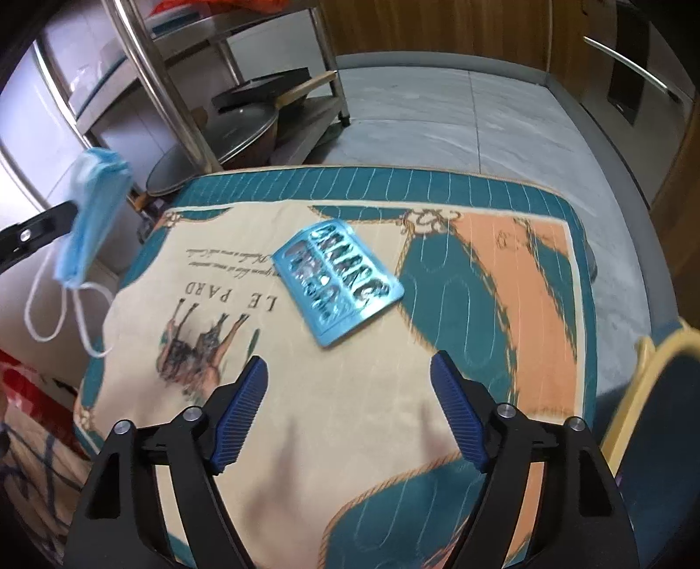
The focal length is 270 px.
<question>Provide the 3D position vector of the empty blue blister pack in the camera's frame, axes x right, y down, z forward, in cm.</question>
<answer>(-0.8, -0.6, 19.0)</answer>
